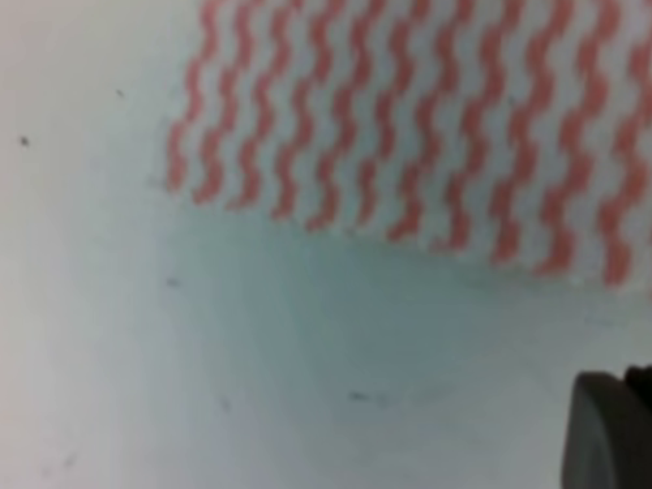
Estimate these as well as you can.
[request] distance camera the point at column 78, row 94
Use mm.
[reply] 290mm, roughly.
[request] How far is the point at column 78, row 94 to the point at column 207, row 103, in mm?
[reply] My estimate is 54mm.
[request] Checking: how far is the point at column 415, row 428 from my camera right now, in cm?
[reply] Somewhere near 23.6cm.
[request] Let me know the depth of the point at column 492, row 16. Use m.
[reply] Looks like 0.237m.
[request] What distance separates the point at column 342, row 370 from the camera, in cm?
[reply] It's about 24.6cm away.
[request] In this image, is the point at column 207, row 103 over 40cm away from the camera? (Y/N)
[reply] N
